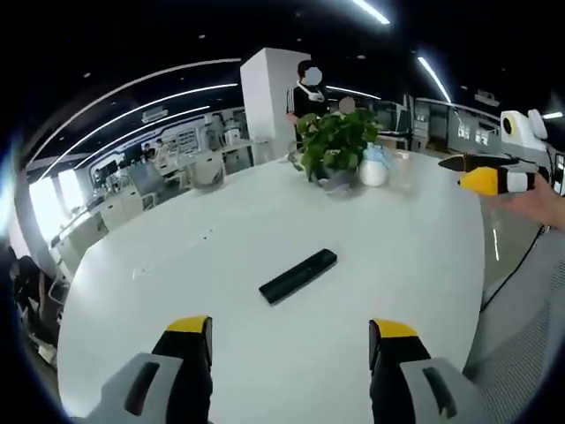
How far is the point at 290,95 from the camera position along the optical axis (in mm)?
1343

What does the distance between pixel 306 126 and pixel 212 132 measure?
9.201 ft

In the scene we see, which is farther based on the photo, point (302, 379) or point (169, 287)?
point (169, 287)

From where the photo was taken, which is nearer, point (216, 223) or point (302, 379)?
point (302, 379)

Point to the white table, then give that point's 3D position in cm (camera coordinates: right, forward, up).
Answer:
(177,265), at (-27.4, 38.2, -9.8)

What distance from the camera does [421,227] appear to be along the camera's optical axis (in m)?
0.372

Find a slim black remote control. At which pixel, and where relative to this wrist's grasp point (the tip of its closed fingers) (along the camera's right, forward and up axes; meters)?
(299, 275), offset (0.017, 0.187, -0.036)

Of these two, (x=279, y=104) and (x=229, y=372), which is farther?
(x=279, y=104)

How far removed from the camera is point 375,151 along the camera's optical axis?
56.0 centimetres

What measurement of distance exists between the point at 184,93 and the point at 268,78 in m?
2.899

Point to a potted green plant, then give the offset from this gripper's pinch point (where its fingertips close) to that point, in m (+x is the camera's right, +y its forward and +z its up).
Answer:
(335, 141), offset (0.149, 0.444, 0.328)

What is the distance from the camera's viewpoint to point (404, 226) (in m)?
0.388

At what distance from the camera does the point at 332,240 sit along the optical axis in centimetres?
38.9

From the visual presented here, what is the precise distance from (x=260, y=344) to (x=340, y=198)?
45.7 centimetres

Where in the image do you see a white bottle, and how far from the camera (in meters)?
[373, 168], 0.580 meters

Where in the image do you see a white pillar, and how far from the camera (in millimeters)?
(270, 98), 2011 millimeters

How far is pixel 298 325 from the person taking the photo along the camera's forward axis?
0.782ft

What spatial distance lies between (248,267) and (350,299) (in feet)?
0.664

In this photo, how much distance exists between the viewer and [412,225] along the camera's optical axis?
38.5cm

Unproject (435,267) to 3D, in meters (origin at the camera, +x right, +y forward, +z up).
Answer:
(0.274, 0.269, -0.081)

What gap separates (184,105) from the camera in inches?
129.71

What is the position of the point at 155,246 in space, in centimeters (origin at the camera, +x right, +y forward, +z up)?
(-42.6, 46.9, -6.7)
